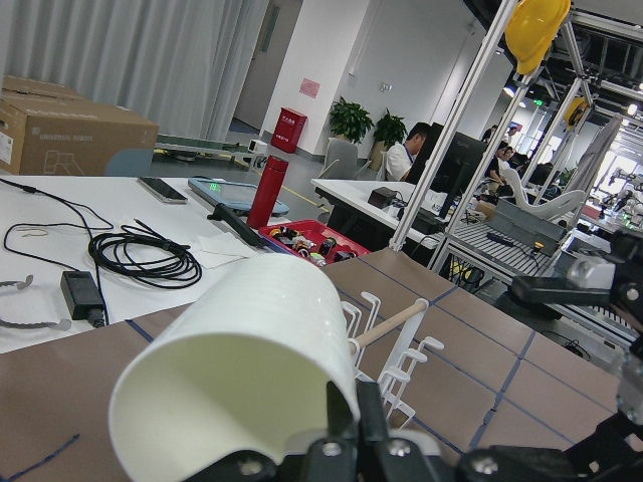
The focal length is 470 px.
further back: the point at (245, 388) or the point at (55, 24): point at (55, 24)
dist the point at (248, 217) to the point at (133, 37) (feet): 9.4
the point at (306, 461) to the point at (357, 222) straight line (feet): 6.9
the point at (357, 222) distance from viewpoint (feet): 7.2
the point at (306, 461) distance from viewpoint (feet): 0.4
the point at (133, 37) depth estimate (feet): 11.6
